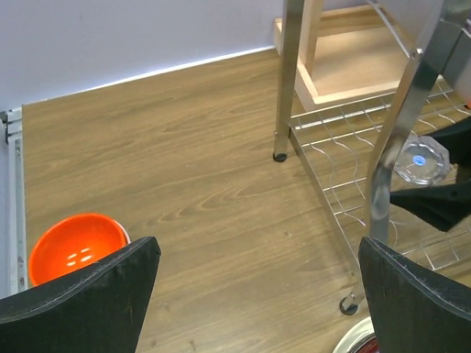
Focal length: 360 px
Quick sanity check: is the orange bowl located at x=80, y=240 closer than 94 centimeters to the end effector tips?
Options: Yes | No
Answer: Yes
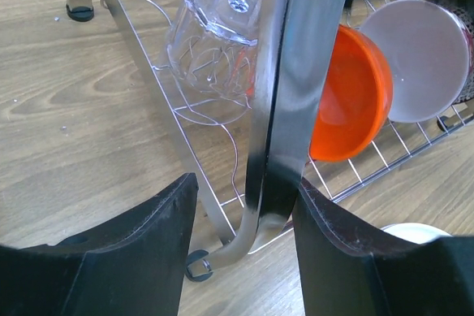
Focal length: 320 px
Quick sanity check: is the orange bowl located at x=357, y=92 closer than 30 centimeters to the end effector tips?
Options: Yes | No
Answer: Yes
